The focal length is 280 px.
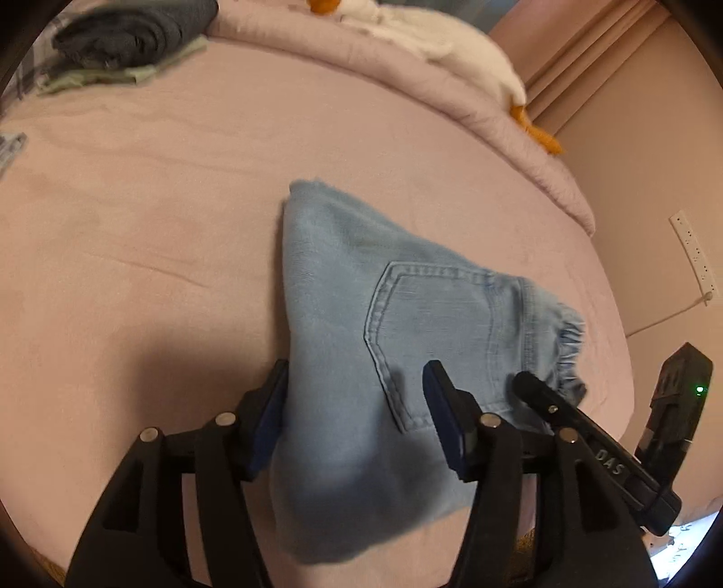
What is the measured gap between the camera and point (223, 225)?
15.5 cm

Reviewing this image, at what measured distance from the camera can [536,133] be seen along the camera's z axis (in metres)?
0.636

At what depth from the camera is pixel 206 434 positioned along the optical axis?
0.063 metres

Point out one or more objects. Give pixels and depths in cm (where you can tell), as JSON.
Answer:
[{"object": "pink bed sheet", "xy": [135, 204], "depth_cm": 12.9}, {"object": "power strip", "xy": [693, 253]}]

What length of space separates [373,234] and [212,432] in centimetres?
13.6

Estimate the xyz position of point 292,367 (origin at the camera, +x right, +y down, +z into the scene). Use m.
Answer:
(-0.029, 0.029, 0.111)

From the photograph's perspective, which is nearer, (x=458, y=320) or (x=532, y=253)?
(x=458, y=320)

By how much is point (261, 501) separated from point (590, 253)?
92.5 cm

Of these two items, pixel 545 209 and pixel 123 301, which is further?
pixel 545 209

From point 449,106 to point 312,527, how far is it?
630mm

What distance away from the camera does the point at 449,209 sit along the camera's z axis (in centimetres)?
28.7

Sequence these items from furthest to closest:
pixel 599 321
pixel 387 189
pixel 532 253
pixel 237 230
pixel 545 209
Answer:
pixel 545 209 → pixel 599 321 → pixel 532 253 → pixel 387 189 → pixel 237 230

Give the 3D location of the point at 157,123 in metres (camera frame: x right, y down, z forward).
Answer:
(-0.184, -0.157, 0.161)

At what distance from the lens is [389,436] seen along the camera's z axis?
11.9 cm

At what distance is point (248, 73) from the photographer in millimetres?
255

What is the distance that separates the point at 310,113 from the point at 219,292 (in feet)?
0.781

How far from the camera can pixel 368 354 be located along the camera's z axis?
135 mm

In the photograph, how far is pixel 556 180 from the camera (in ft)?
1.926
